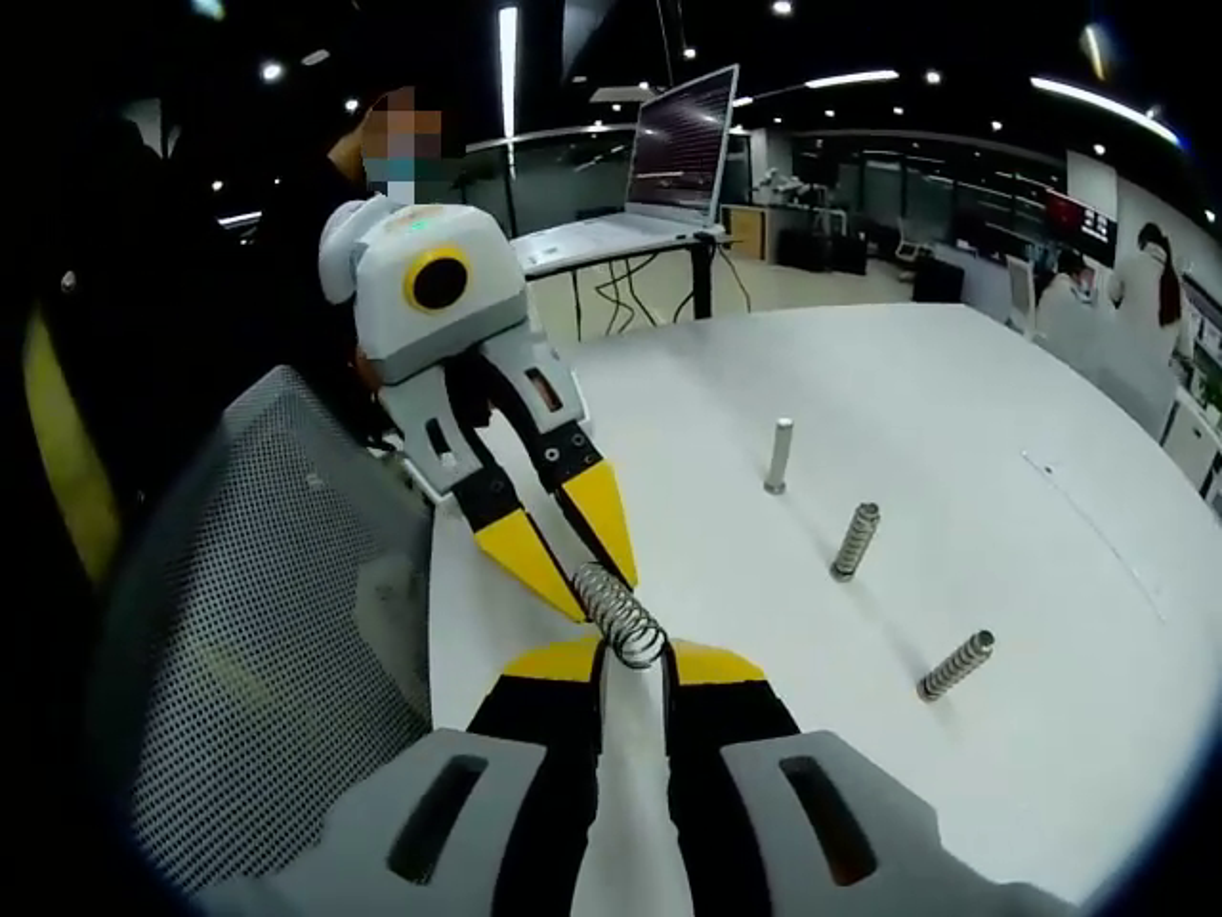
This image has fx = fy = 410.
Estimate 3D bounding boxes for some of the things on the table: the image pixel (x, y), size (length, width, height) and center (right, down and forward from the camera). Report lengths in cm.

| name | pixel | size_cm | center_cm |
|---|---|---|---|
| metal rod | [865, 520] | [1.5, 1.0, 5.5] | [14.1, 5.1, 20.3] |

